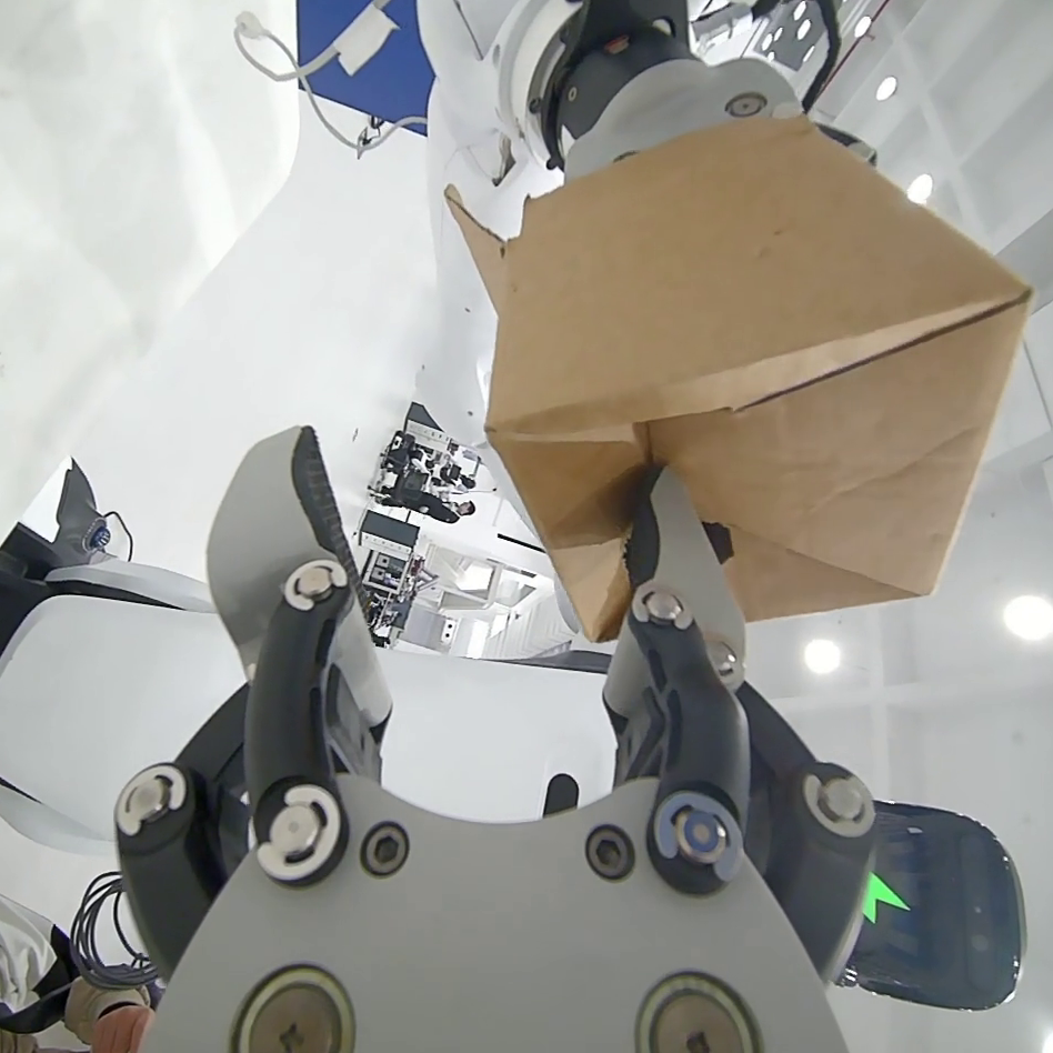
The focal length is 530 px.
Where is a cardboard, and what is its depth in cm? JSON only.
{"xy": [732, 306], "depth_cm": 8.7}
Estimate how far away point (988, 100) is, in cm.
450.4
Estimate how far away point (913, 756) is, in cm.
429.2
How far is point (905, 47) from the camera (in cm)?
539.0
